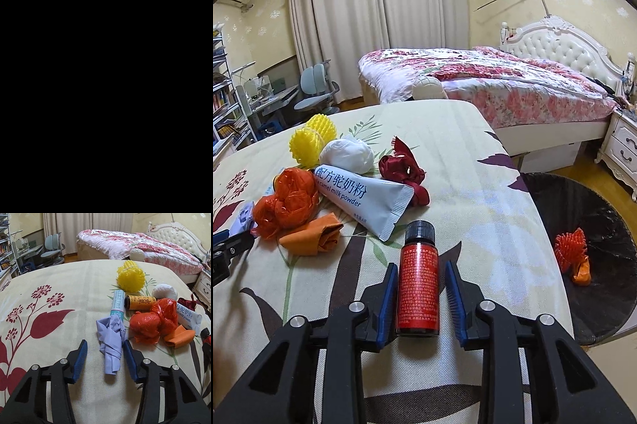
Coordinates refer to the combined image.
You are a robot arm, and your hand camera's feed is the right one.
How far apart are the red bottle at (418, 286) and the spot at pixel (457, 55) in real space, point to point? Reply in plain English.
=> The distance separating the red bottle at (418, 286) and the spot at pixel (457, 55) is roughly 1476 mm.
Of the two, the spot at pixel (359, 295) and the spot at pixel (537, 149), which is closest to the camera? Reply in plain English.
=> Of the spot at pixel (359, 295) and the spot at pixel (537, 149), the shallower in depth is the spot at pixel (359, 295).
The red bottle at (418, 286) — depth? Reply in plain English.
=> From the look of it, the red bottle at (418, 286) is 99 mm from the camera.
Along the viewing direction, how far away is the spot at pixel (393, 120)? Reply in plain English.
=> From where the picture was taken, the spot at pixel (393, 120) is about 288 mm away.
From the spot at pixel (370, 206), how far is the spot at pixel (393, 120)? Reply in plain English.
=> The estimated distance from the spot at pixel (393, 120) to the spot at pixel (370, 206) is 198 mm.
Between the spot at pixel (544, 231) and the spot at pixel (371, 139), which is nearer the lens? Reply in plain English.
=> Weighing the spot at pixel (371, 139) against the spot at pixel (544, 231) for camera distance, the nearer is the spot at pixel (544, 231).
